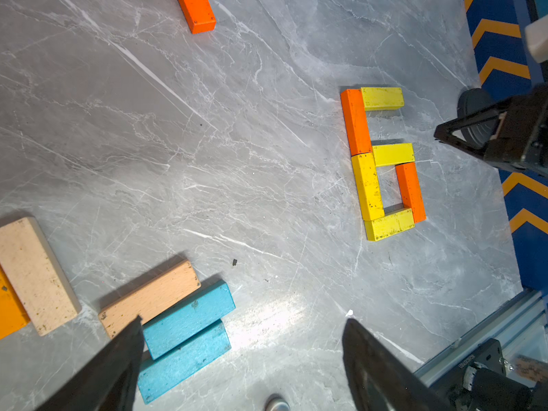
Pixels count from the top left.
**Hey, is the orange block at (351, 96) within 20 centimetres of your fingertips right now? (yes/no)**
No.

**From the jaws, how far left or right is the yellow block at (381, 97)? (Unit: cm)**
Right: 21.1 centimetres.

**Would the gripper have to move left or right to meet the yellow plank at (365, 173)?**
Right.

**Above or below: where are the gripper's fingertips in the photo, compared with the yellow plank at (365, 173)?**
Below.

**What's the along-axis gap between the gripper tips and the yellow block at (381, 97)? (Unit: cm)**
32.4 centimetres.

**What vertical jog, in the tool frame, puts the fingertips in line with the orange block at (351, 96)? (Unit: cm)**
Up: 6.5 centimetres.

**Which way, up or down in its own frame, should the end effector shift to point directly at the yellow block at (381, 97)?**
Up.

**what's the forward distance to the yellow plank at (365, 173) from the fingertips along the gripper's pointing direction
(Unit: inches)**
9.9 inches.

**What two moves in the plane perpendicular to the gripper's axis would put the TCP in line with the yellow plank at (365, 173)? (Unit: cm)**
Right: 17.4 centimetres / down: 2.8 centimetres.

